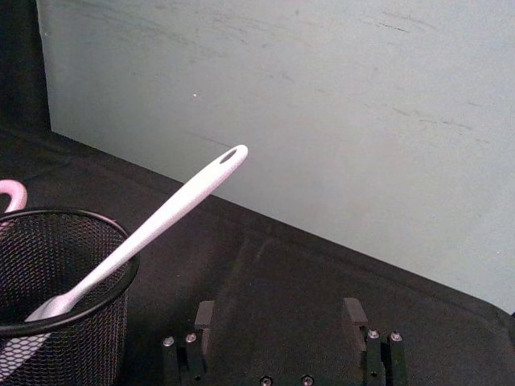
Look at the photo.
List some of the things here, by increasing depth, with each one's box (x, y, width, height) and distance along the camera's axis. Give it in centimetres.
white spatula: [0, 145, 248, 237], 14.1 cm
black mesh basket: [0, 209, 139, 177], 21.7 cm

